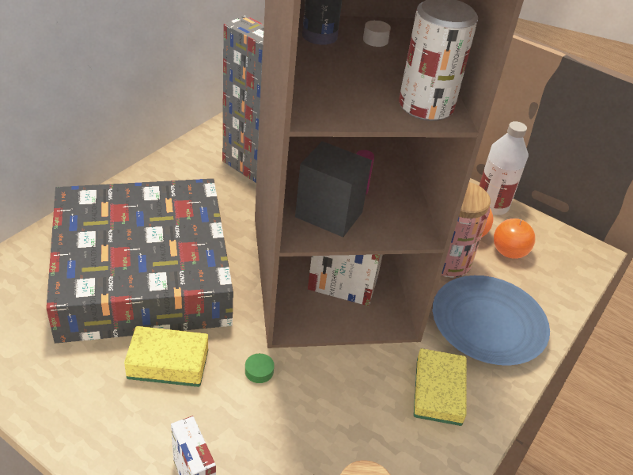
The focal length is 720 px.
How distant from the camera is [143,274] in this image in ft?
3.367

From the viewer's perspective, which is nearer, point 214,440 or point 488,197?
point 214,440

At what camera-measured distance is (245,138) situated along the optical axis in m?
1.276

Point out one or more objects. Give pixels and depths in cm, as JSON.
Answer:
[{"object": "box", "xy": [137, 260], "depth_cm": 104.6}, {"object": "sponge", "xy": [167, 356], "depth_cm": 97.3}, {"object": "block", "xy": [332, 188], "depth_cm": 90.9}]

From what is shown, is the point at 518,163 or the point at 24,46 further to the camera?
the point at 518,163

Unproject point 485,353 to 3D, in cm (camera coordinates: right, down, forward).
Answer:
(24.8, 17.0, 106.3)

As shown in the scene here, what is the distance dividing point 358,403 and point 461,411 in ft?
0.453

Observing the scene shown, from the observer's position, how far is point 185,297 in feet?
3.301

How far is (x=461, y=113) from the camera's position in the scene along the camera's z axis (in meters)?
0.853

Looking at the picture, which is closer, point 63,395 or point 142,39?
point 63,395

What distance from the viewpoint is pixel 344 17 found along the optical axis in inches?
39.70

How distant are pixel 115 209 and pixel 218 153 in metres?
0.305

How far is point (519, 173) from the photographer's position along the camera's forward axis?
1262mm

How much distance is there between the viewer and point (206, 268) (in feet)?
3.431

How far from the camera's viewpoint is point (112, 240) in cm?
107.1

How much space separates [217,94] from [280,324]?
573 mm

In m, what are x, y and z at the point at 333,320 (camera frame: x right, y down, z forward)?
(0.026, 0.124, 1.088)

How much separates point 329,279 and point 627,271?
6.270ft
